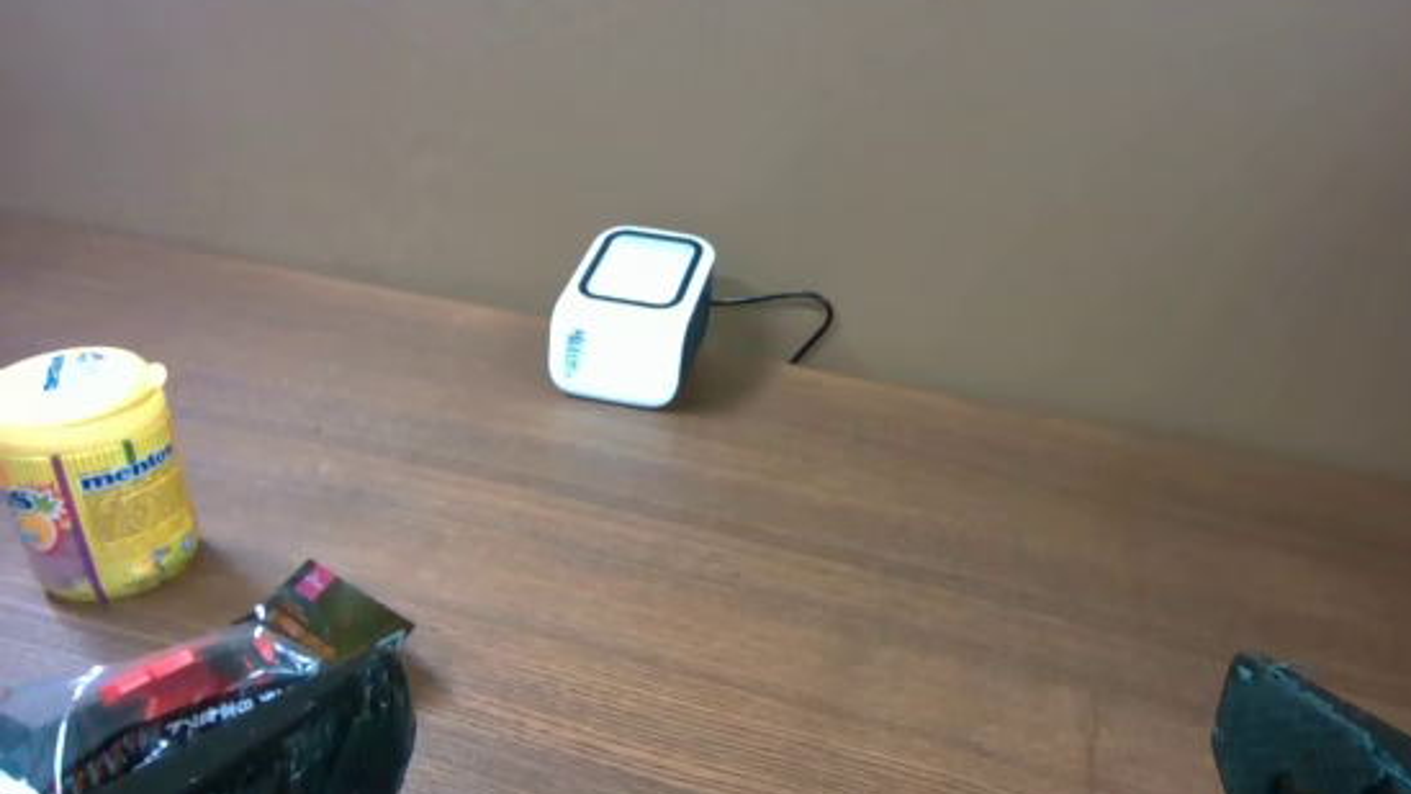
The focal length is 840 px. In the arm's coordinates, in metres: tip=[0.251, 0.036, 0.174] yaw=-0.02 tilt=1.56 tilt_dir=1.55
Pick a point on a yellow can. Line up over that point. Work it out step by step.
Yellow can: pixel (98, 502)
Spot straight below the gripper: below the image
Gap right in the image ≈ -0.267 m
Gap up in the image ≈ 0.201 m
Image right, in the arm's axes = (cos(yaw), sin(yaw)) = (cos(-0.02), sin(-0.02)) = (1.000, -0.020)
Image up, in the arm's axes = (-sin(yaw), cos(yaw)) = (0.020, 1.000)
Move = gap right × image right + gap up × image up = -0.267 × (1.000, -0.020) + 0.201 × (0.020, 1.000) = (-0.263, 0.206) m
New position = tip + move = (0.251, 0.036) + (-0.263, 0.206) = (-0.012, 0.242) m
Length of the move = √((-0.263)² + 0.206²) = 0.334 m
Lined up to begin with (within 0.02 m)? 0.334 ≥ 0.02, so no
